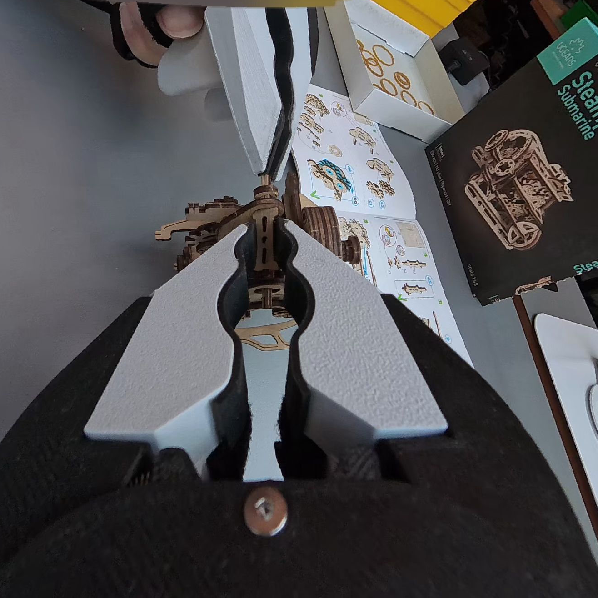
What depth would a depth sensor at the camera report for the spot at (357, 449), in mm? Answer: The camera's distance to the spot at (357, 449) comes out to 65 mm.
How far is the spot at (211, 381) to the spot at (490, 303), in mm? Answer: The vector from the spot at (211, 381) to the spot at (490, 303) has a length of 346 mm.
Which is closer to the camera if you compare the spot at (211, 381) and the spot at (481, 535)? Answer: Weighing the spot at (211, 381) against the spot at (481, 535) for camera distance, the nearer is the spot at (481, 535).
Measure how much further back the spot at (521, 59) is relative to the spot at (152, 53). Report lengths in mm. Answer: Depth-wise, the spot at (521, 59) exceeds the spot at (152, 53) by 1851 mm.
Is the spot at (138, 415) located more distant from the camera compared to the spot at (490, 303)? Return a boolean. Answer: False
